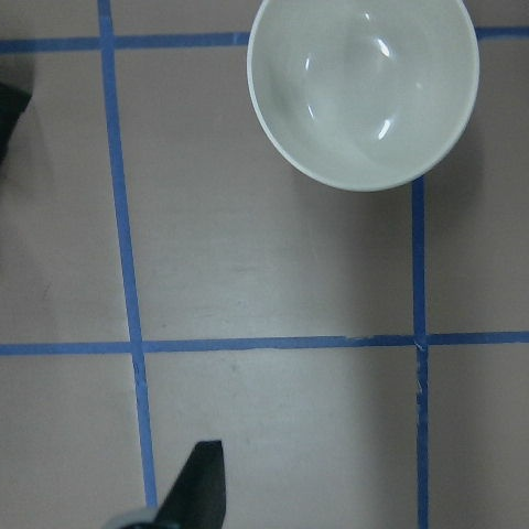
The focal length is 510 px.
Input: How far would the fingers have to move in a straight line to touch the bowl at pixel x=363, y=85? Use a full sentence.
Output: From the fingertips, the distance to the bowl comes to 31 cm.
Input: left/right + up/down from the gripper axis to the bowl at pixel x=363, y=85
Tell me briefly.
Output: Go 1 cm right and 17 cm up.
